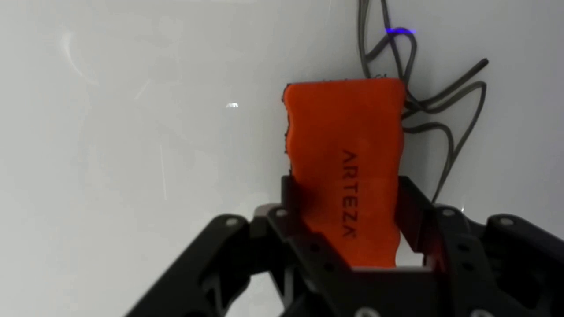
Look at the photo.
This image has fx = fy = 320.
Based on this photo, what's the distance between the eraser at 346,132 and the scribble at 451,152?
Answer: 3.3 in
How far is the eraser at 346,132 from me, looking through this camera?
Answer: 5.8 in
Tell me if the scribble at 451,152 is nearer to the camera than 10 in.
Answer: yes
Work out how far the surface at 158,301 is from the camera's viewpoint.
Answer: 3.2 in
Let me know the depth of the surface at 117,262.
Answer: 7.9 in
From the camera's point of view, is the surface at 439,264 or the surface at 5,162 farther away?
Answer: the surface at 5,162
